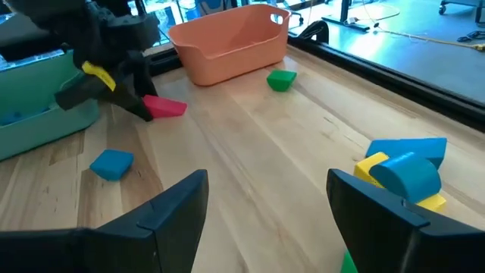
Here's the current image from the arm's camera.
Measured sideways from the fingers, the position of the green block at column 280, row 79 is 3.8 cm to the right.
To bring the tool in line with the small blue block at column 110, row 166, nudge it left.
Right now, the red block at column 164, row 107 is 29.4 cm from the gripper tips.
